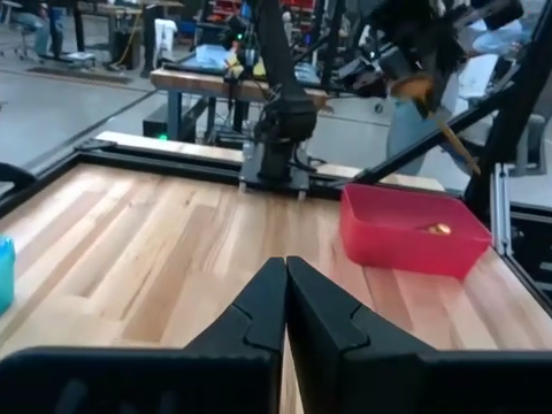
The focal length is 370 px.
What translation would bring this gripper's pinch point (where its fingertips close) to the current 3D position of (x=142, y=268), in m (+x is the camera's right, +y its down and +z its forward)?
(-0.166, 0.055, 0.333)

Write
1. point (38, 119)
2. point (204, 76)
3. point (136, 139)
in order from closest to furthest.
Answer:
point (136, 139) → point (204, 76) → point (38, 119)

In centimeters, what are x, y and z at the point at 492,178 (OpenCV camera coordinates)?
(36.1, -4.7, 64.0)

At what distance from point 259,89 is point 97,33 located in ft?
16.355

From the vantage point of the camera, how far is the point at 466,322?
0.442 m

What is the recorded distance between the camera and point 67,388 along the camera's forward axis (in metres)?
0.033

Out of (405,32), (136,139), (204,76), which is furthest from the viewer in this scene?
(204,76)

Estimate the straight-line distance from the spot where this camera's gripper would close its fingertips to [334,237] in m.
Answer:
0.469

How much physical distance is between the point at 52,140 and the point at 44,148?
0.184 metres

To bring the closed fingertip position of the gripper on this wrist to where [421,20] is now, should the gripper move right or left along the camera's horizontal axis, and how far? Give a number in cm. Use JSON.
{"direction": "right", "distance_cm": 14.5}

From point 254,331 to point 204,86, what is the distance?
171.1 centimetres

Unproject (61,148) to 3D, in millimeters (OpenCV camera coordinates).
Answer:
(-1755, -475, 2938)

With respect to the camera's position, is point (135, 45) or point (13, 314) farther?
point (135, 45)

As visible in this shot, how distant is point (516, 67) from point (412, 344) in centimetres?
65.5

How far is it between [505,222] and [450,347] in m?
0.299

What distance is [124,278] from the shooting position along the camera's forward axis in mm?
421

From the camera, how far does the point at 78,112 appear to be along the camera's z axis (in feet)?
12.362

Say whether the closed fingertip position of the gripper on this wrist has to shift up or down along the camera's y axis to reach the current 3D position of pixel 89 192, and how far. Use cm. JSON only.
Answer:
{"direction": "up", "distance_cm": 4.3}

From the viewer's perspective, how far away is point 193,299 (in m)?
0.410

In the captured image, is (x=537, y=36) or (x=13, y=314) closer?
(x=13, y=314)

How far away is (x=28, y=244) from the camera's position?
17.68 inches

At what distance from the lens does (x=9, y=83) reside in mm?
4346

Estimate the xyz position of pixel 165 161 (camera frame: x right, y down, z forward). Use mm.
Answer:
(-210, -86, 694)

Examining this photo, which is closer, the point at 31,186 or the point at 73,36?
the point at 31,186

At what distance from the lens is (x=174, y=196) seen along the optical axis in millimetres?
616

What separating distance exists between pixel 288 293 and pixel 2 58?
6721mm

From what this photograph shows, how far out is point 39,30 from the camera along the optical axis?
5.078 meters
